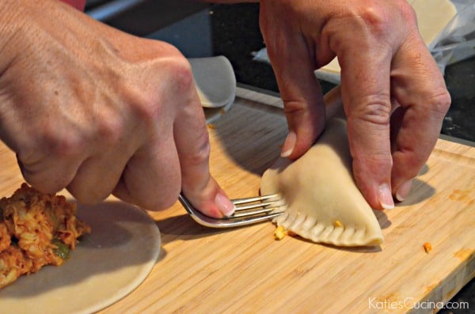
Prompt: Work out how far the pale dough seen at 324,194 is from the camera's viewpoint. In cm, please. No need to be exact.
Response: 50 centimetres

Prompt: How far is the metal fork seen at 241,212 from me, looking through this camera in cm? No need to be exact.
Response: 51 centimetres

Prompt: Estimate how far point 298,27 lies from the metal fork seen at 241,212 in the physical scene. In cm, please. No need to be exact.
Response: 10 centimetres

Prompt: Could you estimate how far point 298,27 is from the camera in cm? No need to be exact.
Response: 53 centimetres

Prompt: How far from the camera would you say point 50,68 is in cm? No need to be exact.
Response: 41 centimetres

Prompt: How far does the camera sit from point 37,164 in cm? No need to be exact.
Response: 42 centimetres

